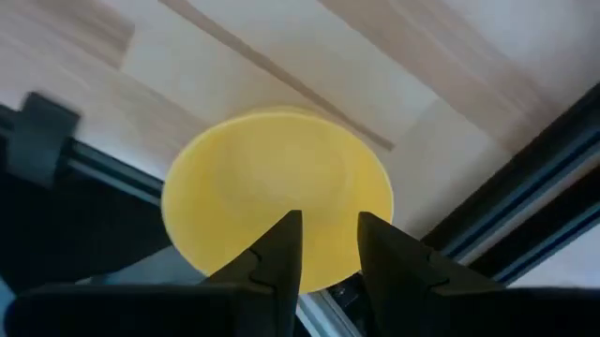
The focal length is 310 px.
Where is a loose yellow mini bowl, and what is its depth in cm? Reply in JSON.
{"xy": [277, 208], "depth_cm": 20.1}
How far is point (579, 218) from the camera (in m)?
0.18
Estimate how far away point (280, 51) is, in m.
0.16
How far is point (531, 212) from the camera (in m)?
0.20
